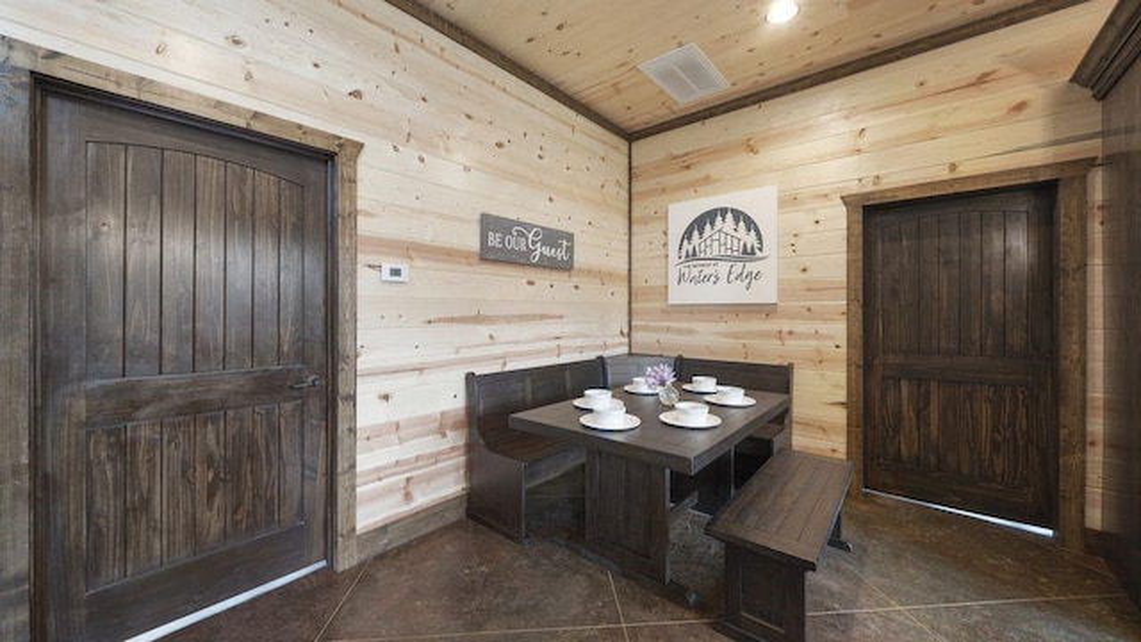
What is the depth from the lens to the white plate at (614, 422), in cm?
191.2
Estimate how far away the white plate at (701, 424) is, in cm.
194.0
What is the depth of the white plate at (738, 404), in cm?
228.7
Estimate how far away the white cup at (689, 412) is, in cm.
193.8
